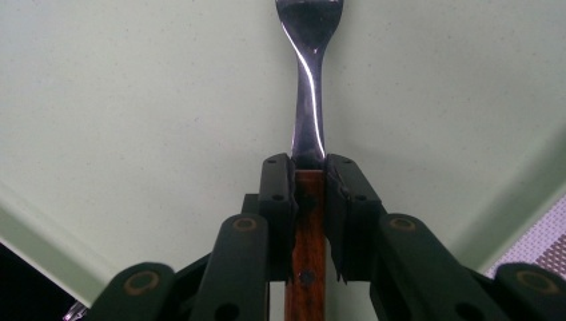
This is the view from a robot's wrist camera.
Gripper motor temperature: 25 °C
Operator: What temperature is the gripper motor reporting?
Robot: 25 °C
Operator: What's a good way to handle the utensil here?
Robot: Grip it firmly by the wooden handle and keep the metal end pointed away from people.
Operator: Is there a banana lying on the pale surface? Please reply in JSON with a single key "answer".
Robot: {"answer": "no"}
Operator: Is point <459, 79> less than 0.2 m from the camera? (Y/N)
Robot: Y
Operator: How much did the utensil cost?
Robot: I can't tell from the photo.
